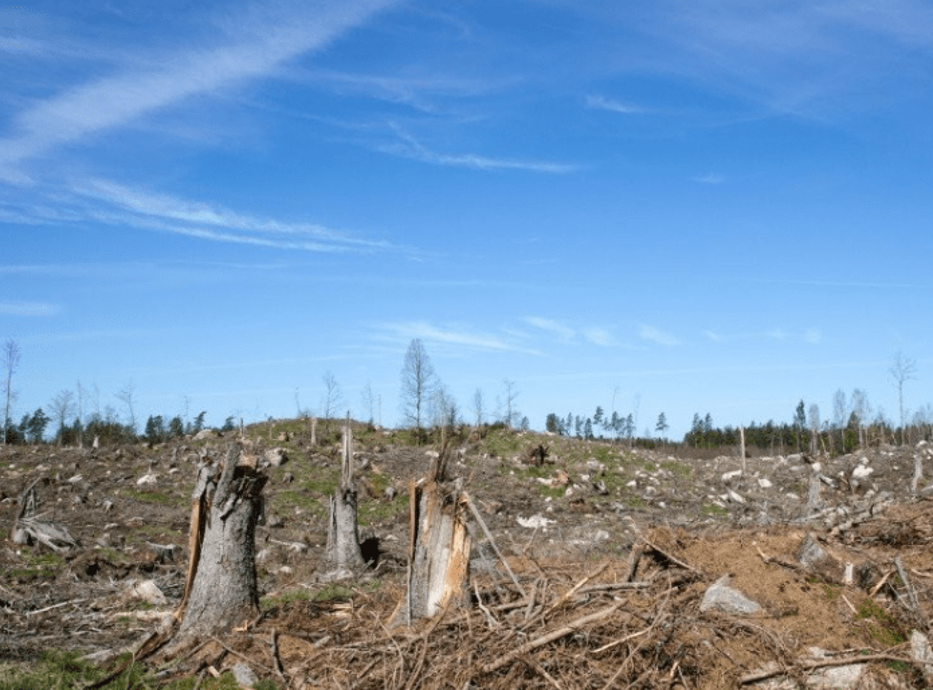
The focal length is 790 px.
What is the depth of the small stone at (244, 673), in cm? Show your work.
Edge pixels: (236, 662), (253, 688)
Real span: about 25.0 cm
Span in pixels = sqrt((253 - 236)^2 + (688 - 662)^2) = 31 px
Distance = focal length * real span / span in pixels = 790 * 25.0 / 31 = 637.1 cm
